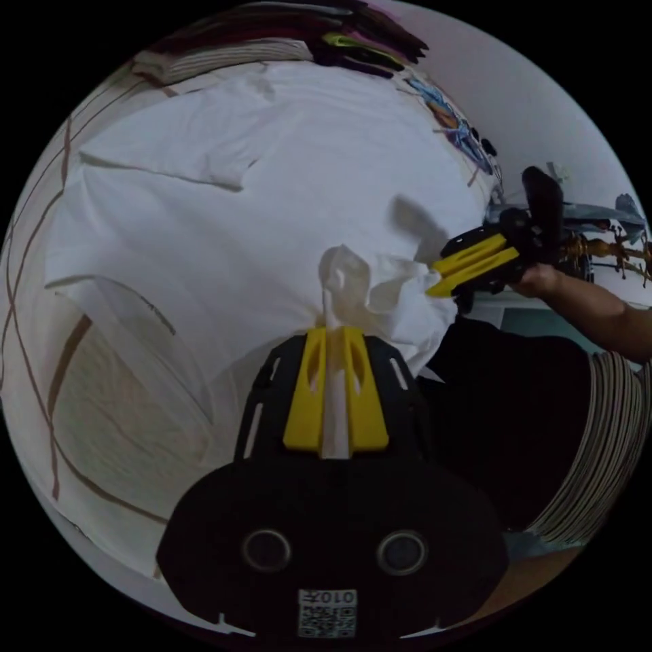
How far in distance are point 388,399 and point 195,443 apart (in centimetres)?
18.0

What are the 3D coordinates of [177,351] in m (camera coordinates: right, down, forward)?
(-0.123, 0.015, 0.127)

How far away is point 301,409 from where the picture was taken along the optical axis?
7.3cm

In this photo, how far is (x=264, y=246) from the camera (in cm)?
15.0

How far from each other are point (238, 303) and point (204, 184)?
11.9 cm

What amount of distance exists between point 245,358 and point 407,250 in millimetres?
231

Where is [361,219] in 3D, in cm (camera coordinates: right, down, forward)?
(3.7, -12.7, 19.2)

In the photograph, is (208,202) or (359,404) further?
(208,202)

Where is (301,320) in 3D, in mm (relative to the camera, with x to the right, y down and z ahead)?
(-24, -11, 170)

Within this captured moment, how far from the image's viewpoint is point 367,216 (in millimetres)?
195

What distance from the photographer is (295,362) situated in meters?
0.095

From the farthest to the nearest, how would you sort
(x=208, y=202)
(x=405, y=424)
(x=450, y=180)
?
(x=450, y=180) → (x=208, y=202) → (x=405, y=424)

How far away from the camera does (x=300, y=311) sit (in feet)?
0.555

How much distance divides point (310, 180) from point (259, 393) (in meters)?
0.202

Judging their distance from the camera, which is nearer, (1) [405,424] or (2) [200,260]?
(1) [405,424]

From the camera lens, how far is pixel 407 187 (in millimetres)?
228

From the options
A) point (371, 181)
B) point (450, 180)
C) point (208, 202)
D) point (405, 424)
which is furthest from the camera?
point (450, 180)

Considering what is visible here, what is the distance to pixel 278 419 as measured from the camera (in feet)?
0.226

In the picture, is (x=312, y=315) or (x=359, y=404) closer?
(x=359, y=404)

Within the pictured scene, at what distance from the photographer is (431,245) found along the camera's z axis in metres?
0.257

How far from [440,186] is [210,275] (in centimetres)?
43.4

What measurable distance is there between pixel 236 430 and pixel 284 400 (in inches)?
4.76

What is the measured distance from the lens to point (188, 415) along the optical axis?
0.133m
